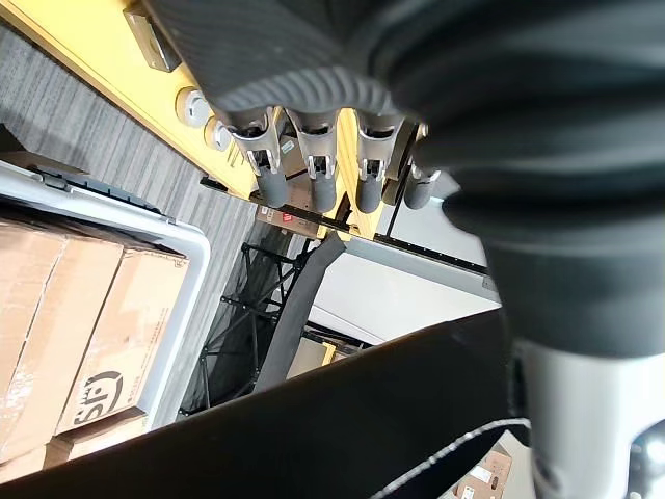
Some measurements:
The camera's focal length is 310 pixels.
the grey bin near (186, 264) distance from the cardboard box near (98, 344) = 15.3 cm
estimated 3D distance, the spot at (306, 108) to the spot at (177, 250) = 50.7 cm
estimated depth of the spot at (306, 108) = 8.5 cm
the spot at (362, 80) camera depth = 7.0 cm
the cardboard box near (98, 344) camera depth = 38.3 cm
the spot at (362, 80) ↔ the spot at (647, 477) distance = 10.4 cm
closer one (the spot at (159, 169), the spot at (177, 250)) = The spot at (177, 250)
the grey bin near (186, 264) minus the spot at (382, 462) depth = 40.3 cm
